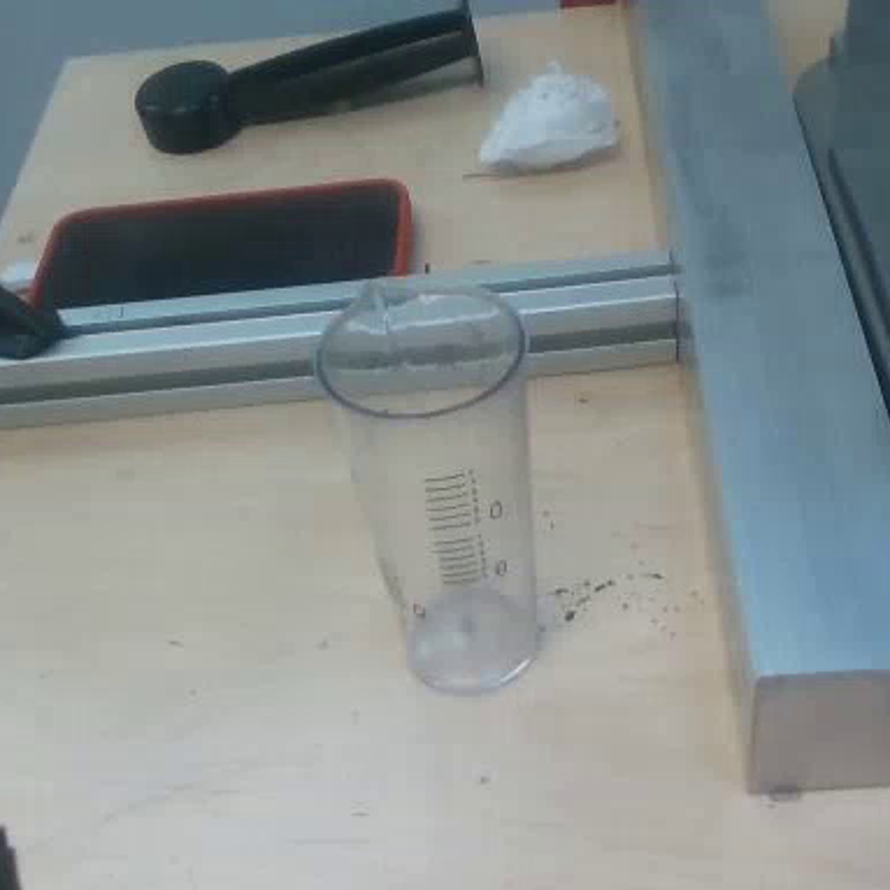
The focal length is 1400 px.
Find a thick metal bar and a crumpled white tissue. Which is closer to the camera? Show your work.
Thick metal bar: pixel (800, 396), depth ≈ 40.8 cm
Crumpled white tissue: pixel (549, 117), depth ≈ 58.0 cm
Depths: 40.8 < 58.0
Answer: thick metal bar
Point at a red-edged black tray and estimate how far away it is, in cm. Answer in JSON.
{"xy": [217, 240], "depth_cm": 55.4}
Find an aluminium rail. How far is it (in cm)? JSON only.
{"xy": [184, 349], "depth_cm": 49.2}
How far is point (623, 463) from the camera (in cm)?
47.0
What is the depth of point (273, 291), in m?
0.51
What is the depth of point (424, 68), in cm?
63.4
